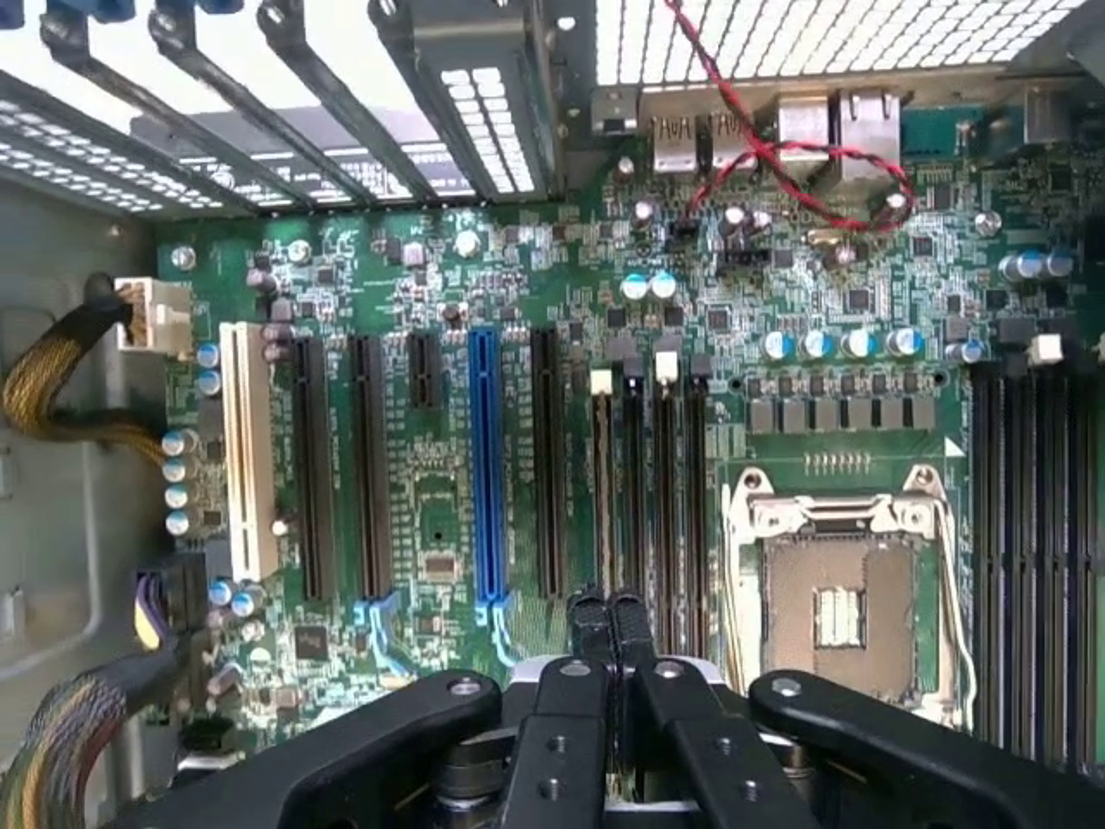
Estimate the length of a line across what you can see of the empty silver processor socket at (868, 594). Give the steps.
Actual size ~ 7.2 cm
Edges: (736, 596), (957, 593)
Size in pixels = sqrt((957 - 736)**2 + (596 - 593)**2) = 221 px
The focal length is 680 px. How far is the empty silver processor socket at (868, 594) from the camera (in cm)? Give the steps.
Distance from the camera = focal length * actual size / size in pixels = 680 * 7.2 / 221 = 22.2 cm
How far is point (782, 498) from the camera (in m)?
0.228
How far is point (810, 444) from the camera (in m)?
0.227
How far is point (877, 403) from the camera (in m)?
0.221
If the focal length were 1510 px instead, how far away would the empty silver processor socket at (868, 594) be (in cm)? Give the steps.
Distance from the camera = focal length * actual size / size in pixels = 1510 * 7.2 / 221 = 49.2 cm
